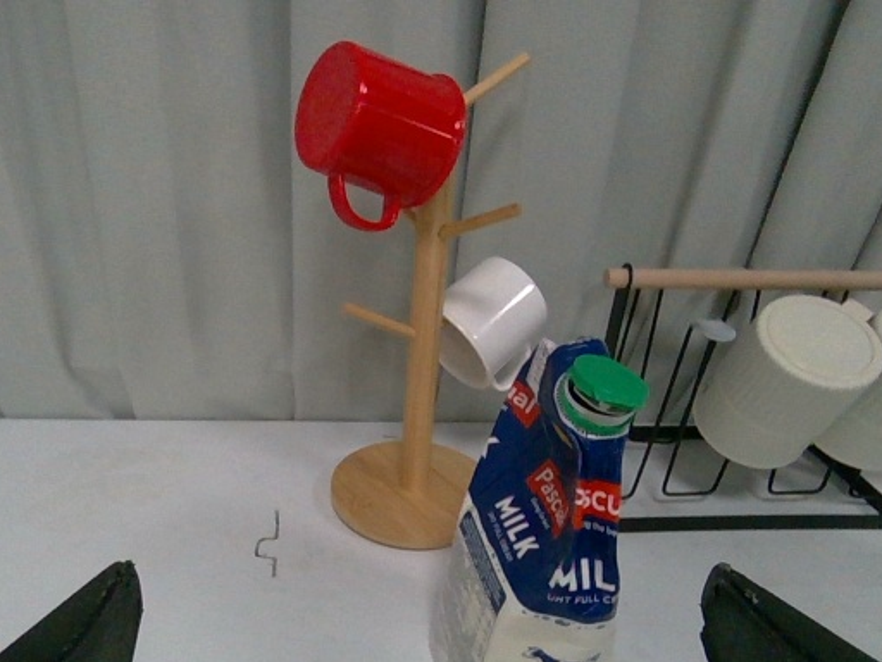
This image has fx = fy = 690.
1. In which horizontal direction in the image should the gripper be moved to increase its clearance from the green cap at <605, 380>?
left
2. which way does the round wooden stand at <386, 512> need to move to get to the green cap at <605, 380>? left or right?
right
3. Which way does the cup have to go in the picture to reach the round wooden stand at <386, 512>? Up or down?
down
